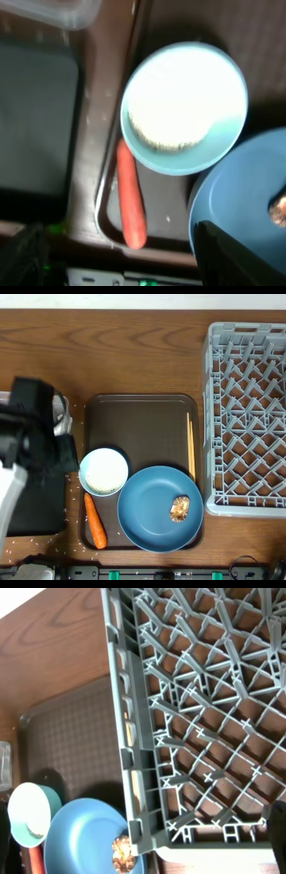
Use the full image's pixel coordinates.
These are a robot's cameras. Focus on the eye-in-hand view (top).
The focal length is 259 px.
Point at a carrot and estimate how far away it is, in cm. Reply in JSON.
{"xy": [132, 195], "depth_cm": 29.5}
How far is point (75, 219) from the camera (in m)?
0.32
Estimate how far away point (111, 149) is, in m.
0.29
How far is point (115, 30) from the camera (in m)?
0.26
